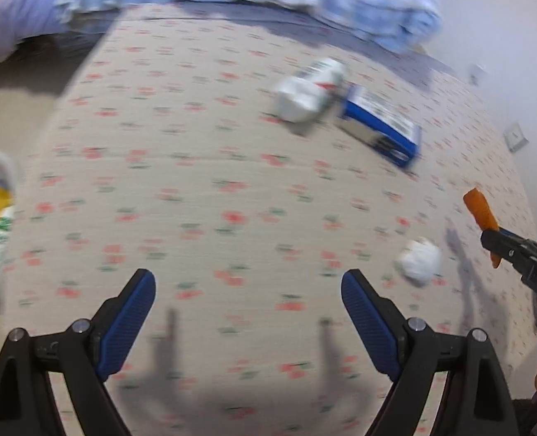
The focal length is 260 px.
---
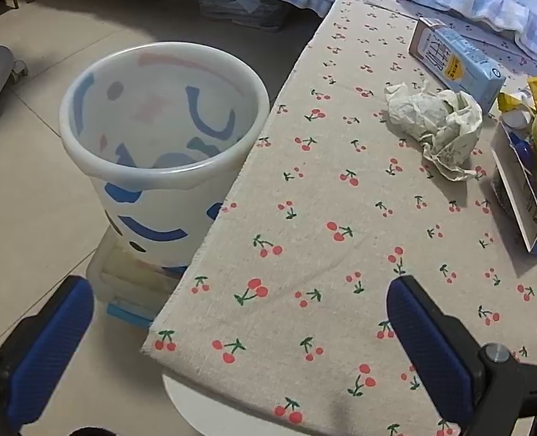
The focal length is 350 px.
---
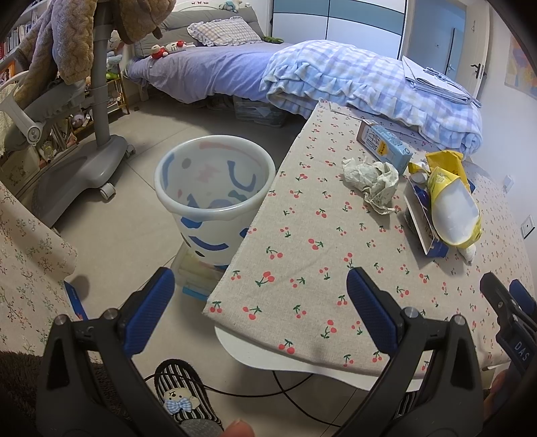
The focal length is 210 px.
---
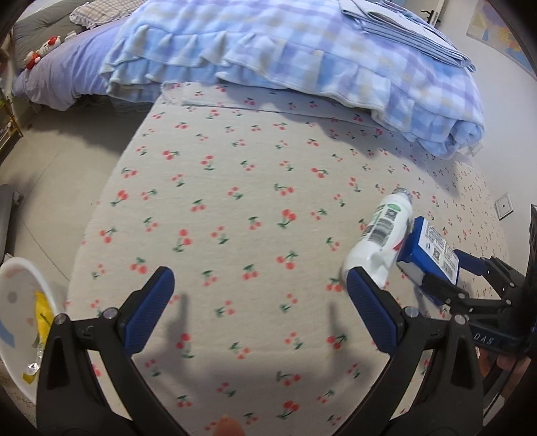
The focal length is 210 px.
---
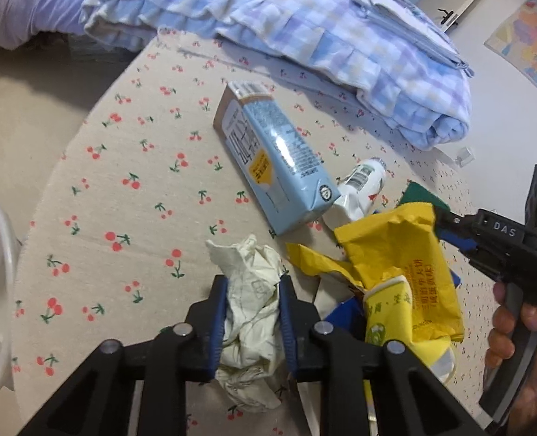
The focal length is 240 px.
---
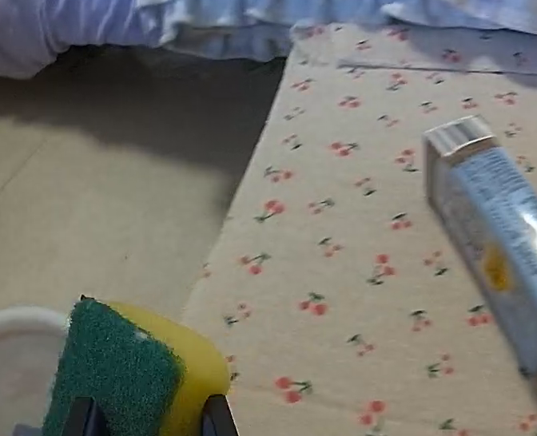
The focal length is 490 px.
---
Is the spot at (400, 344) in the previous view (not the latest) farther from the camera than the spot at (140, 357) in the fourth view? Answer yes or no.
No.
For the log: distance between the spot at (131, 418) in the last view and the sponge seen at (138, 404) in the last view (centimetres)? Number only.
0.4
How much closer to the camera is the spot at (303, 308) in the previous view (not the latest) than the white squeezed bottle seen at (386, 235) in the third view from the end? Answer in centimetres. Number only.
4.5
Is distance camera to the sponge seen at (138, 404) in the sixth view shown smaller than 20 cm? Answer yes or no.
Yes.
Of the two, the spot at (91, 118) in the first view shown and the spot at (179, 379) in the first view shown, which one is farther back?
spot at (91, 118) in the first view shown
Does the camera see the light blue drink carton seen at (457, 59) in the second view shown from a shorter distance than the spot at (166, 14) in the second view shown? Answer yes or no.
Yes.
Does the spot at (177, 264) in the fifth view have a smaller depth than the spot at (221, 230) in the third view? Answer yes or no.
Yes.
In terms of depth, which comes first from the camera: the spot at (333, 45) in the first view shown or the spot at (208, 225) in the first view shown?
spot at (208, 225) in the first view shown
